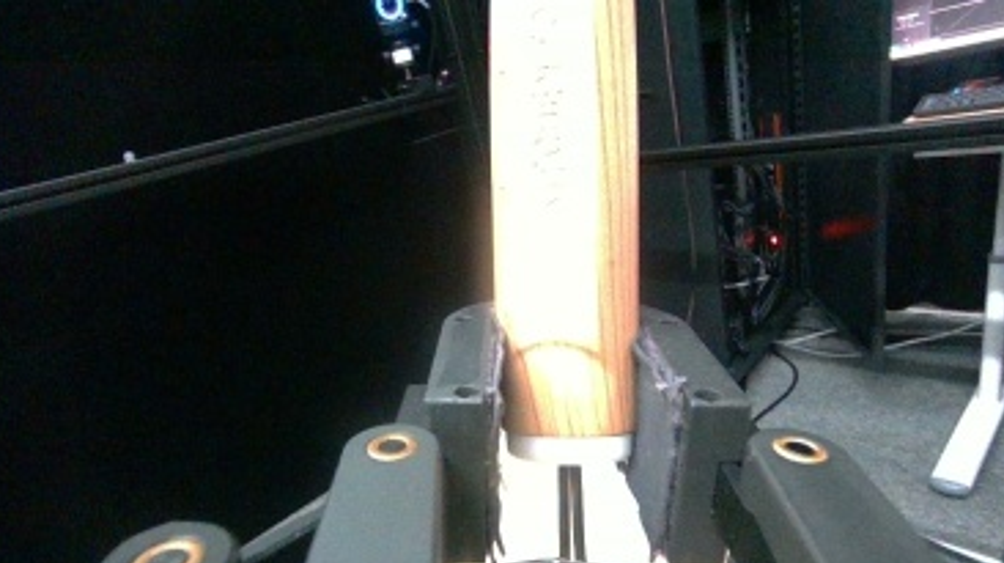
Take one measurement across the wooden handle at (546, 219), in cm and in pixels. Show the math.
Physical span ≈ 2.3 cm
Edge pixels: (495, 219), (637, 219)
Span in the image = 637 - 495 = 142 px
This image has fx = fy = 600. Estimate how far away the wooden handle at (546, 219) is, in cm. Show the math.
Depth = focal length * physical span / span in the image = 600 * 2.3 / 142 = 9.7 cm
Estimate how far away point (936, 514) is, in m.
1.136
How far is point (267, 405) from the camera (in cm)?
115.0
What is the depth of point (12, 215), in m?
0.853
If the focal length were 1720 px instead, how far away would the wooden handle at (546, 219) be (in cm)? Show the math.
Depth = focal length * physical span / span in the image = 1720 * 2.3 / 142 = 27.9 cm
